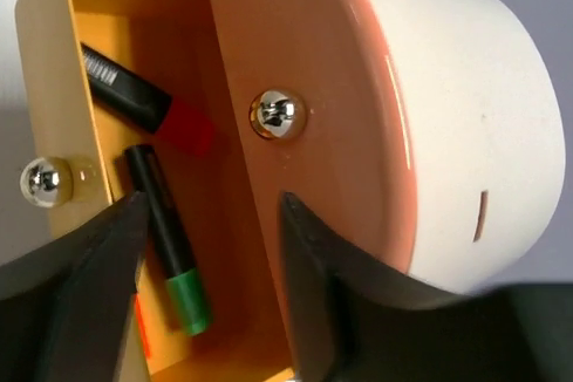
How much do the fingers need to go left or right to get in line with the green-ended marker?
Left by 0.024 meters.
remaining gripper advance to the green-ended marker?
0.035 meters.
